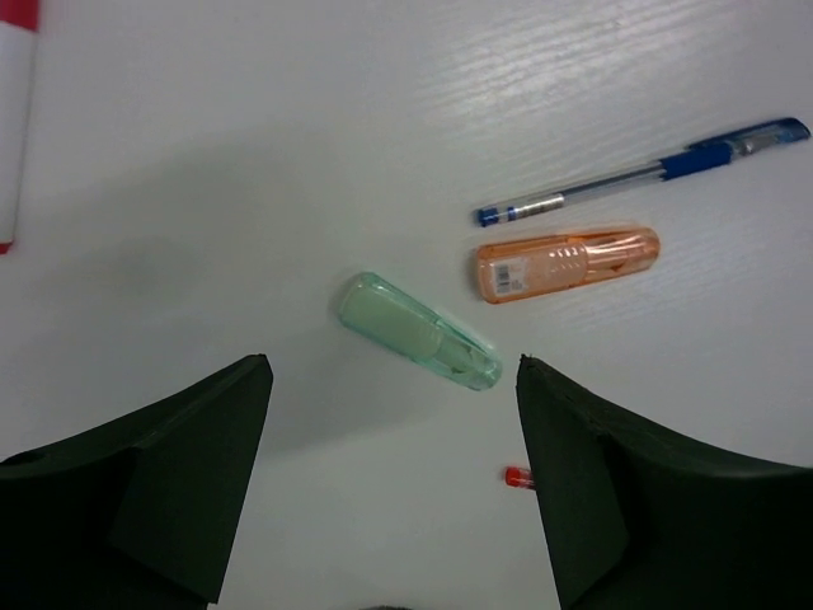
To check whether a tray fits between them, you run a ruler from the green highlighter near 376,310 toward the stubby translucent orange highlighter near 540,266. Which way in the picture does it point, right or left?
right
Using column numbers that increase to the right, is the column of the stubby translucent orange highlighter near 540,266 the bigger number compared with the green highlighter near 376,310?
yes
